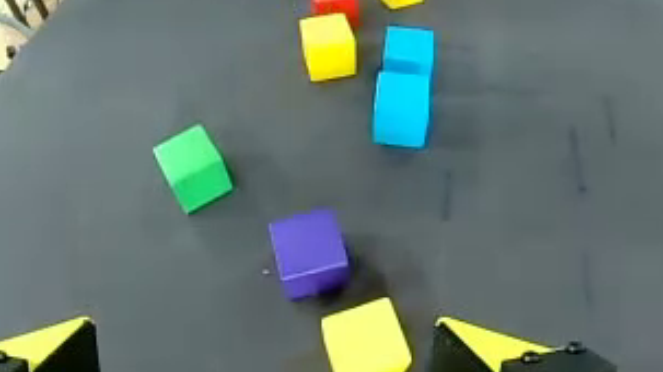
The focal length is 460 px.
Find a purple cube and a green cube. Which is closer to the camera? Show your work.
Purple cube: pixel (307, 246), depth ≈ 20.1 cm
Green cube: pixel (191, 163), depth ≈ 23.6 cm
Compare the depths: 20.1 < 23.6
Closer: purple cube
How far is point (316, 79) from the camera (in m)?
0.30
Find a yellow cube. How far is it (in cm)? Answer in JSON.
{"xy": [366, 344], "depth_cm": 17.1}
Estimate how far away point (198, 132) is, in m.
0.25
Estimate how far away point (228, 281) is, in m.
0.23
